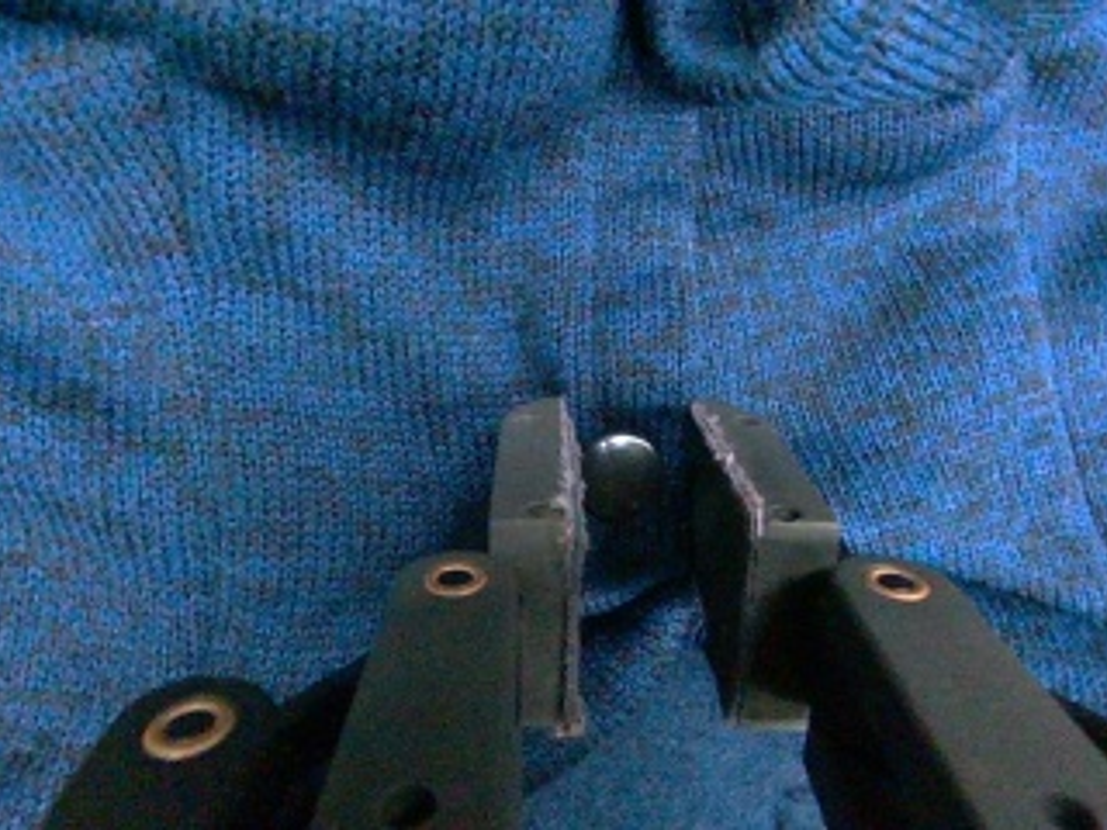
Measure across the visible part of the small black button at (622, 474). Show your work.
Real span ≈ 1.1 cm
Endpoints: (619, 433), (626, 516)
Span in pixels = √((626 - 619)² + (516 - 433)²) = 83 px
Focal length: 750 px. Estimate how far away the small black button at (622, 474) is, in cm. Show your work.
Distance from the camera = focal length · real span / span in pixels = 750 · 1.1 / 83 = 9.9 cm
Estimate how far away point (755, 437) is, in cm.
8.9
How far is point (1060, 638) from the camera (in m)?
0.10
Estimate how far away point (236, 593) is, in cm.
10.8
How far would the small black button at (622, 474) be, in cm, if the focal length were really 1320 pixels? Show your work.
Distance from the camera = focal length · real span / span in pixels = 1320 · 1.1 / 83 = 17.5 cm
